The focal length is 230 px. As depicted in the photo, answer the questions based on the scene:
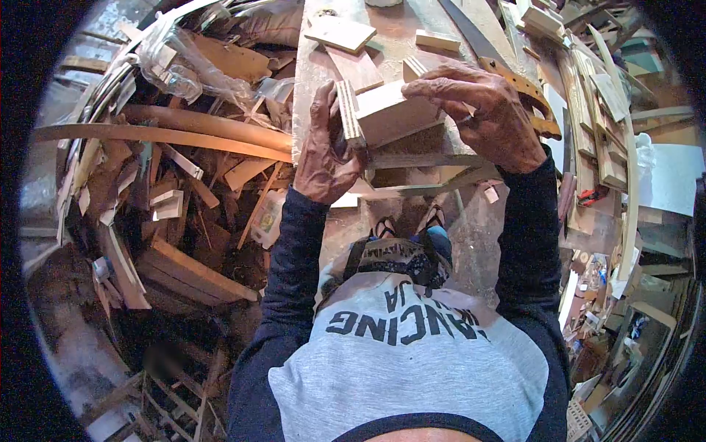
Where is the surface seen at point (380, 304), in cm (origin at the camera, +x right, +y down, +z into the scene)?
(2.1, 10.4, 30.0)

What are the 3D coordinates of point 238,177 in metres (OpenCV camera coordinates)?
(-0.731, -0.294, 1.133)

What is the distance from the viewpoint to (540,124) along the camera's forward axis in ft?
0.77

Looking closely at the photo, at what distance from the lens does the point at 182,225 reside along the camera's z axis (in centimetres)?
117.1

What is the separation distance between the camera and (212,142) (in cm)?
89.9

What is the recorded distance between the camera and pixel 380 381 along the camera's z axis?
160 millimetres

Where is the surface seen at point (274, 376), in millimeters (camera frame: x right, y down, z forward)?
(-86, 138, 166)

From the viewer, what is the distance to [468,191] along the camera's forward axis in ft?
3.90

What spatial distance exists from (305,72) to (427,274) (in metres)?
0.41

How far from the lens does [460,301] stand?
0.33 m

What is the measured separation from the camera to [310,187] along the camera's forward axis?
0.26 metres

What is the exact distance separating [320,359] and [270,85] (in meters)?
1.17

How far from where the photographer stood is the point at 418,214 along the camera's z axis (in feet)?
4.08

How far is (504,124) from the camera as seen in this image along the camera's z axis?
0.14 m

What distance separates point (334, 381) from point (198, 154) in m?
1.24

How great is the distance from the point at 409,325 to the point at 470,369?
8.9cm
